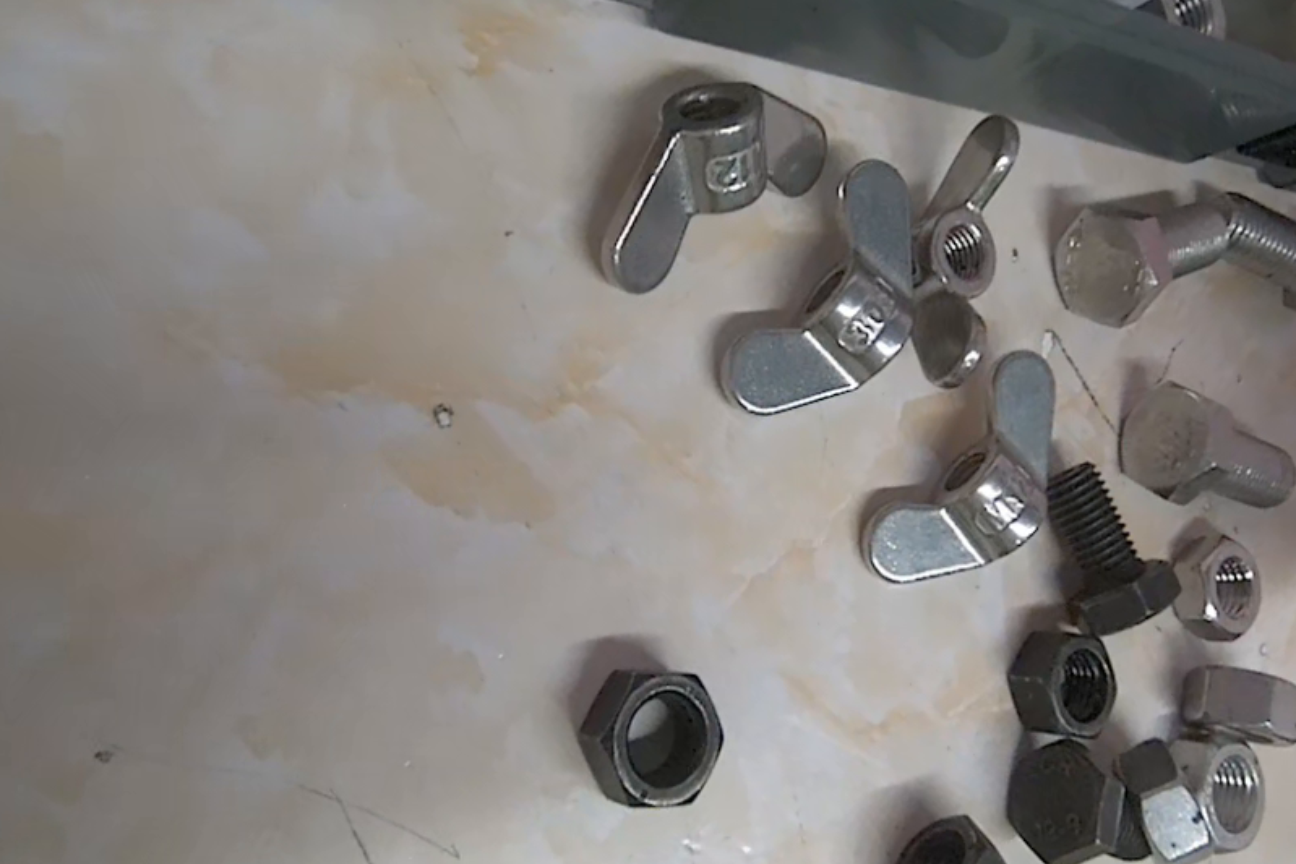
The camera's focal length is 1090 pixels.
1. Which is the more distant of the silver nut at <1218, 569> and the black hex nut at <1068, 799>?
the silver nut
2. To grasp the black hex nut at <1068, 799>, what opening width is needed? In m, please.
approximately 0.024 m
